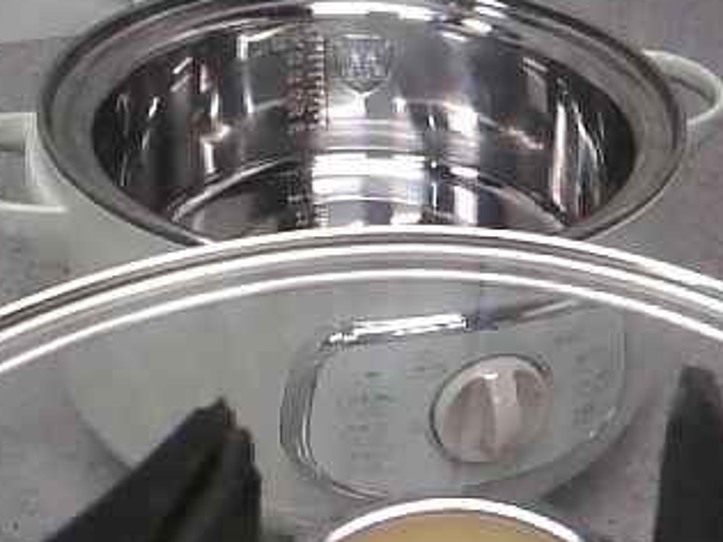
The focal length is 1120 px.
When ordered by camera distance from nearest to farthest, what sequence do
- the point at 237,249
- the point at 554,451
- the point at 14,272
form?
the point at 237,249 < the point at 554,451 < the point at 14,272

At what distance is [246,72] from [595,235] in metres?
0.215

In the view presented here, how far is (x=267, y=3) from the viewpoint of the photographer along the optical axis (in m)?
0.502

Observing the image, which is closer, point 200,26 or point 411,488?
point 411,488

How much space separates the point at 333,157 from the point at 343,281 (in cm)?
33.1

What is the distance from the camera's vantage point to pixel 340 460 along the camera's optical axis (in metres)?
0.352

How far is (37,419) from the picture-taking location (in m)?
0.461

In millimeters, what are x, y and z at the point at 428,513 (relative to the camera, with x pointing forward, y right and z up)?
(108, 6, -23)

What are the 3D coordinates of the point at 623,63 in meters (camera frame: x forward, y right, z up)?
(0.450, 0.107, 0.085)

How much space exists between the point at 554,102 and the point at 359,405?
0.654ft

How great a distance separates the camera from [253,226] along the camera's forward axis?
0.512m

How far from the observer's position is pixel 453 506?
10.9 cm

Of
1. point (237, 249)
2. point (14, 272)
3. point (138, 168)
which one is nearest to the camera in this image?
point (237, 249)

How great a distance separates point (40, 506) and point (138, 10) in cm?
19.6

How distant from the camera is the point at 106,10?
775 mm

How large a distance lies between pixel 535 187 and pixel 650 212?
135 millimetres

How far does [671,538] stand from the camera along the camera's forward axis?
11.7 centimetres

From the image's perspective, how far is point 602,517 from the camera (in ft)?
1.366

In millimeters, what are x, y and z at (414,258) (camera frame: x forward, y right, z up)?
(197, 9, 2)

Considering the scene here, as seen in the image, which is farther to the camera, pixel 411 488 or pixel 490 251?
pixel 411 488

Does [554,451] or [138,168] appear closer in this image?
[554,451]

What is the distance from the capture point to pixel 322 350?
32.8 centimetres

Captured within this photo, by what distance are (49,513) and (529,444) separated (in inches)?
7.14
